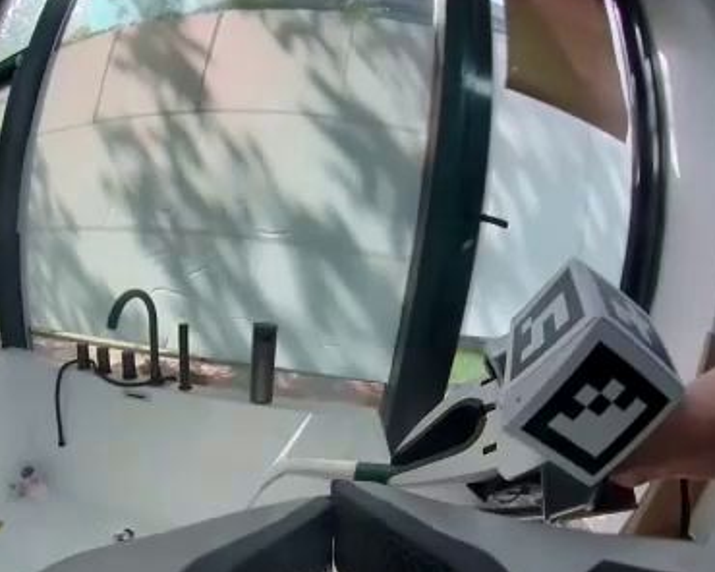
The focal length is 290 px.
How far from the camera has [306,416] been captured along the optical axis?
29.24 inches

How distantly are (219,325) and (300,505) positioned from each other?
3.082 feet

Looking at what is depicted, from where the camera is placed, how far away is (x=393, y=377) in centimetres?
94.2

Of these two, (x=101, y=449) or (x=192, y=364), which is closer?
(x=101, y=449)

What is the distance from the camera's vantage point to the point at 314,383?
0.927m

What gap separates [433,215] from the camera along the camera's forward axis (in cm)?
89.2

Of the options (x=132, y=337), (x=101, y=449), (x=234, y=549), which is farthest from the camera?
(x=132, y=337)

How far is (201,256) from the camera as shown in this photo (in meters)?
0.889

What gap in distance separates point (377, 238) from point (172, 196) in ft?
2.267

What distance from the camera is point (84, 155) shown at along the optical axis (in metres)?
0.817

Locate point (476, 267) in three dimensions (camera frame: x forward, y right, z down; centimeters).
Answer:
(95.3, 39.2, -6.8)

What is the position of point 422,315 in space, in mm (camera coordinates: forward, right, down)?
(909, 204, 91)

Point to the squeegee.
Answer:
(321, 474)

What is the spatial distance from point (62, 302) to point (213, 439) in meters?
0.899

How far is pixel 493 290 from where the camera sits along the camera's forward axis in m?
0.963

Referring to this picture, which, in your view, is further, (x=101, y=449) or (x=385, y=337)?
(x=385, y=337)

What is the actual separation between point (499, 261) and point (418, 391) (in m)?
0.517

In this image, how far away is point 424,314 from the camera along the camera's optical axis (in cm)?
90.9
